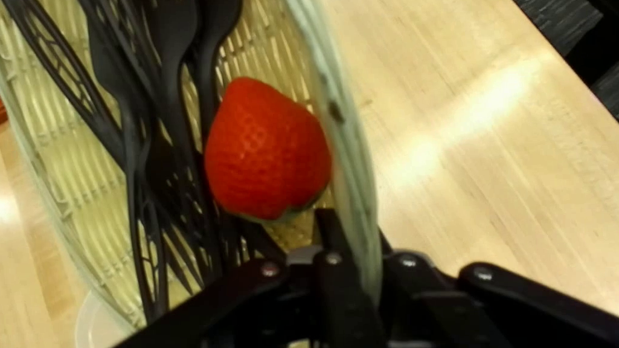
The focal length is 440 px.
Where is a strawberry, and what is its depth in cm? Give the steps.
Position in the image: (267, 149)
Edge pixels: (245, 217), (291, 100)
Size in pixels = sqrt((291 - 245)^2 + (217 - 100)^2) = 126 px
Real size ≈ 4.6 cm
Depth = focal length * real size / size in pixels = 440 * 4.6 / 126 = 16.1 cm
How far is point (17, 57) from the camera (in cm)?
20.6
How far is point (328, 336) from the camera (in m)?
0.088
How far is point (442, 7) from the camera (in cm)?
40.8
